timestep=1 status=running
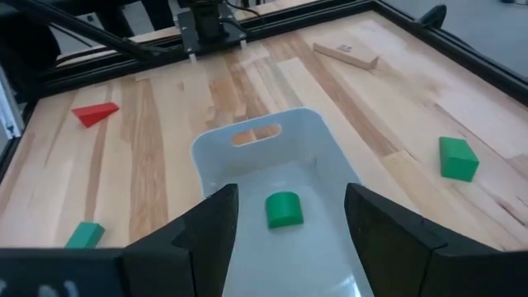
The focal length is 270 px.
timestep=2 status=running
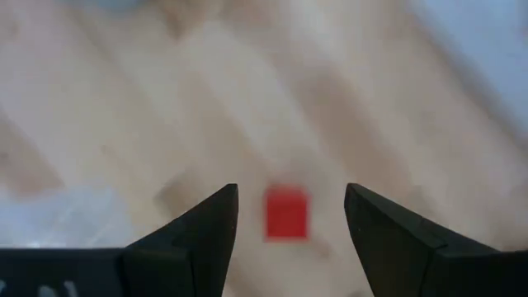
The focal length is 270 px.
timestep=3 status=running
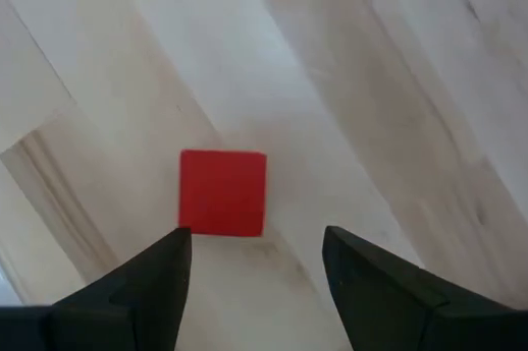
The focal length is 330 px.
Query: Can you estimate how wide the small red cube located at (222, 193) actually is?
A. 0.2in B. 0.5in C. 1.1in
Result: C
